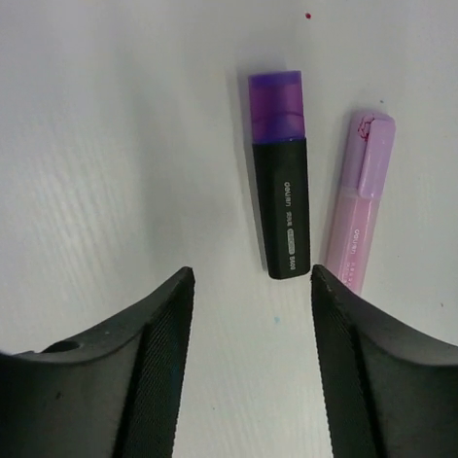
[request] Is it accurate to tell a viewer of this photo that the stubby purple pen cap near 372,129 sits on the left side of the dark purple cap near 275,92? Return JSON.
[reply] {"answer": "no"}
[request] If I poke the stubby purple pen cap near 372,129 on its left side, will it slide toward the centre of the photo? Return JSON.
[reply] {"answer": "no"}
